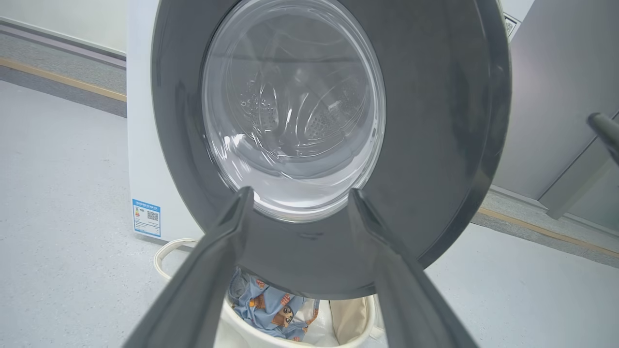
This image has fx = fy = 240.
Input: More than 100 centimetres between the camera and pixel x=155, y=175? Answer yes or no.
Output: no
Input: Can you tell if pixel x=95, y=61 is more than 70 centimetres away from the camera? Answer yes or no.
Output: yes
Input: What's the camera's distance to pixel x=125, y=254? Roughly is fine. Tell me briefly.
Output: It's about 58 centimetres away.
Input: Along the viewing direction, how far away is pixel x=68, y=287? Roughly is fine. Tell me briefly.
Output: 49 centimetres, roughly.
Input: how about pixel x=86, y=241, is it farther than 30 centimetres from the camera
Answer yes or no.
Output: yes
